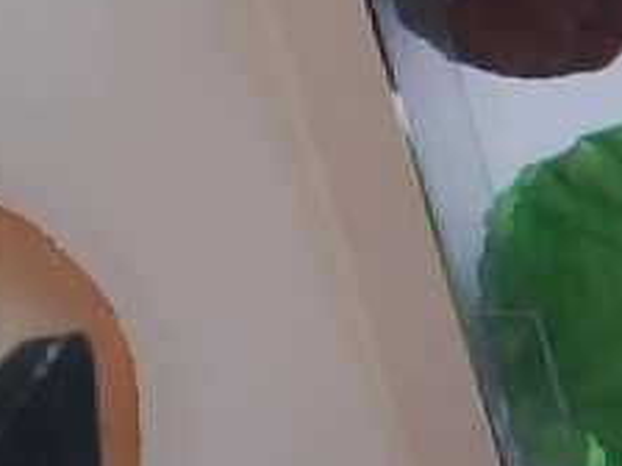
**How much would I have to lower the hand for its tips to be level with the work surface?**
I'd estimate 168mm.

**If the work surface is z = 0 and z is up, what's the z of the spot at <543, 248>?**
Its height is 25mm.

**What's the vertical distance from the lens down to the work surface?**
The camera is at 253mm.

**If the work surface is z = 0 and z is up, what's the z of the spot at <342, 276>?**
Its height is 0mm.

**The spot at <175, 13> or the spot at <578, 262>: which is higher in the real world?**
The spot at <578, 262> is higher.

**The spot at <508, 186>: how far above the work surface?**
It's 17mm up.

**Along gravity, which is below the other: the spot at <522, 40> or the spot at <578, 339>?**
The spot at <578, 339> is lower.

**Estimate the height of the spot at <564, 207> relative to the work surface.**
It's 34mm up.

